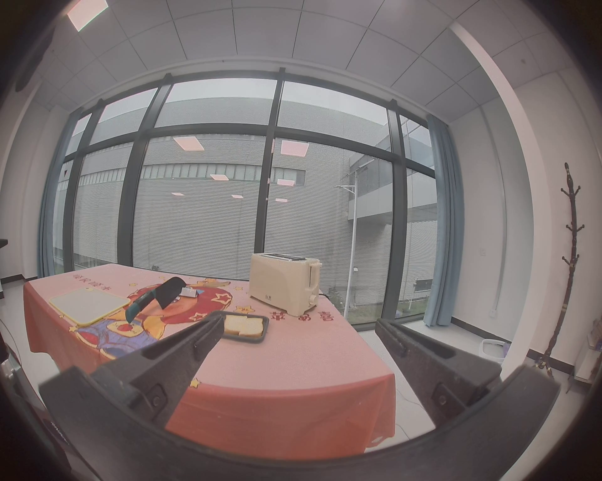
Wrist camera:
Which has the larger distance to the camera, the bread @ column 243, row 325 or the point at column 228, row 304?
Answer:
the point at column 228, row 304
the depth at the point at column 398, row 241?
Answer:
5.2 feet
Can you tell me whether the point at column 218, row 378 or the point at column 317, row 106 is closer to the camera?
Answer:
the point at column 218, row 378
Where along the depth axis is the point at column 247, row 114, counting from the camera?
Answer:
4.5 feet
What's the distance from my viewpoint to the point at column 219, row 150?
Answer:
4.5 feet
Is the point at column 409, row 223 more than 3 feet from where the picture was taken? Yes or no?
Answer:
yes
